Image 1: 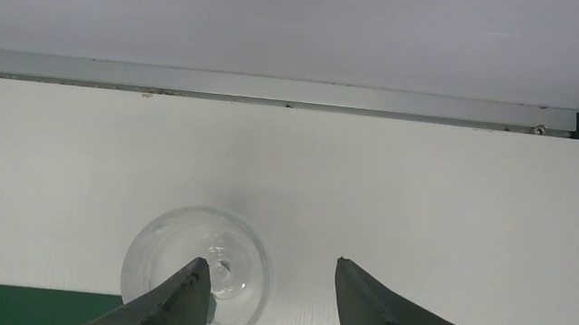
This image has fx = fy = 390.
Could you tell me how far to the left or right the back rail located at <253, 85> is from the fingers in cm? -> 1.9 cm left.
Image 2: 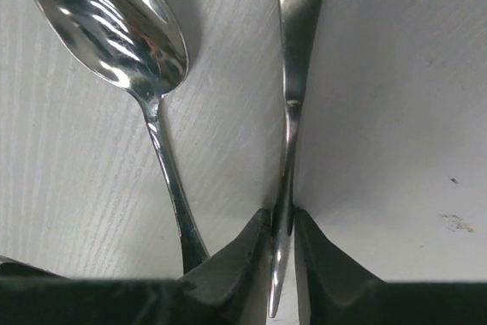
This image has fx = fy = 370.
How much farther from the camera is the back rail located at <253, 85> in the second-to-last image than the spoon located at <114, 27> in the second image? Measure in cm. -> 27.0 cm.
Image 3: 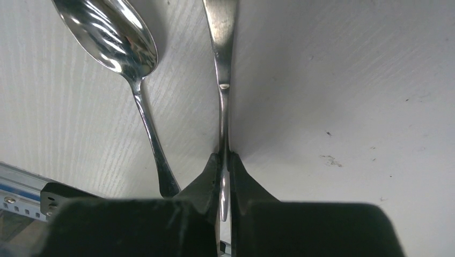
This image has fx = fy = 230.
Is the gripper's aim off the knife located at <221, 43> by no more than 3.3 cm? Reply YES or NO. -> NO.
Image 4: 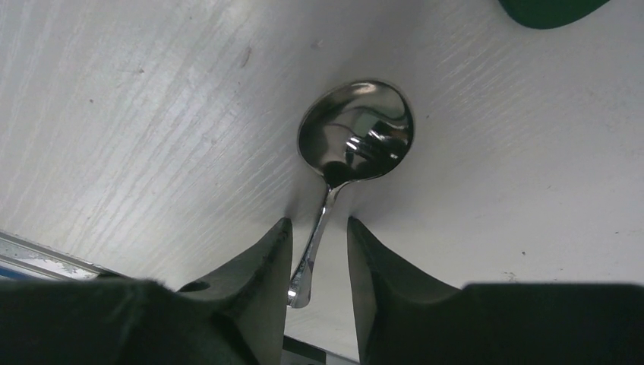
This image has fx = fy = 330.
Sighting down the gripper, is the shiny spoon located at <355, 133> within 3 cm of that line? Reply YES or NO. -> NO.
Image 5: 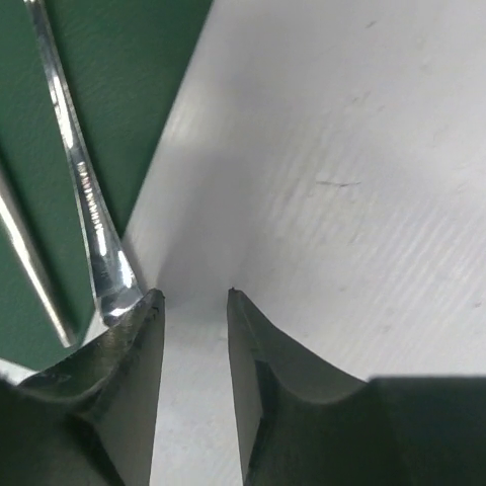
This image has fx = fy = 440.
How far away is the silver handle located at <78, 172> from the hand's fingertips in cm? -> Approx. 5.7 cm.
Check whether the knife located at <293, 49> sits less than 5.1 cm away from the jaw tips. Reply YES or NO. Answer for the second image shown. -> NO.
